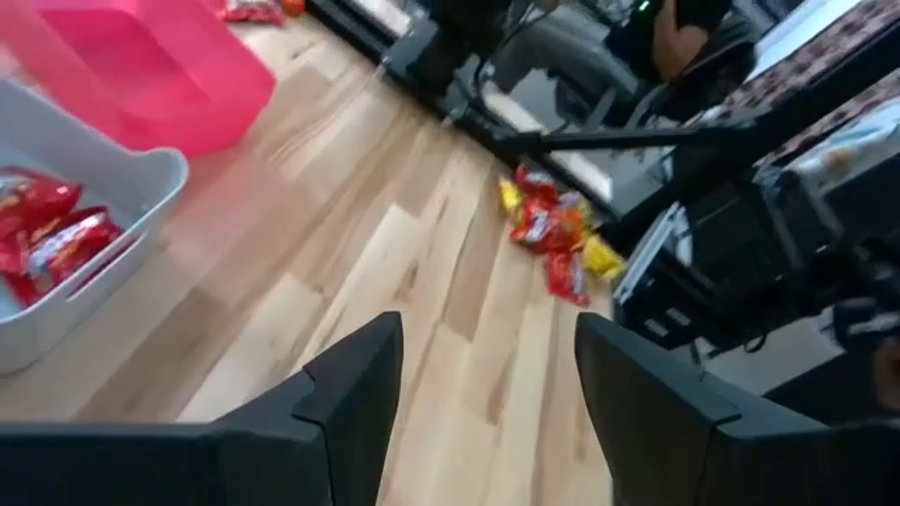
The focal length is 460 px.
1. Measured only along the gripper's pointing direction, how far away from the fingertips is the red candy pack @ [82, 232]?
15.1 centimeters more.
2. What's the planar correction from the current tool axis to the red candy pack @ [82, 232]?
The sideways and vertical offset from the gripper's axis to the red candy pack @ [82, 232] is 22.4 centimeters to the left and 2.0 centimeters down.
